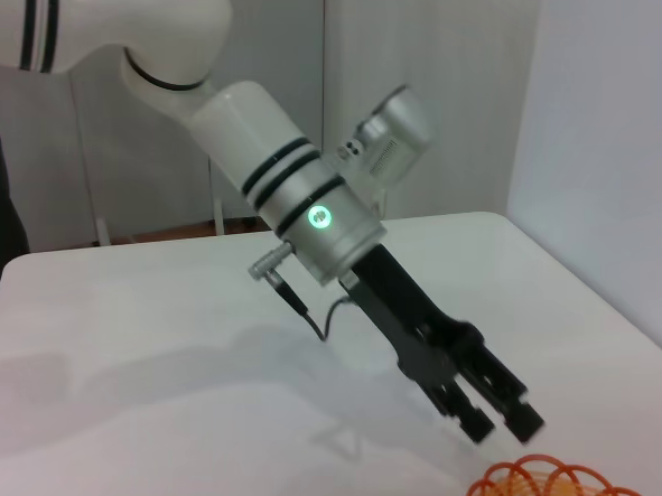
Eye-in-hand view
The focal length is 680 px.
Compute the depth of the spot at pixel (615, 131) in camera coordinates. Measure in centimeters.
Roughly 70.5 centimeters
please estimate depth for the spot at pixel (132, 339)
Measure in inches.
Roughly 24.9 inches
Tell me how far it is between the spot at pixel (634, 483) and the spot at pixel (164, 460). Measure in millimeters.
Roughly 350 millimeters
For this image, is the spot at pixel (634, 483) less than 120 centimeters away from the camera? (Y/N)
Y
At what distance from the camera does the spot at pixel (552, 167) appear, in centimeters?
Roughly 82.1 centimeters
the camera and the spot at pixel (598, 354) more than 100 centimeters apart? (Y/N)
N
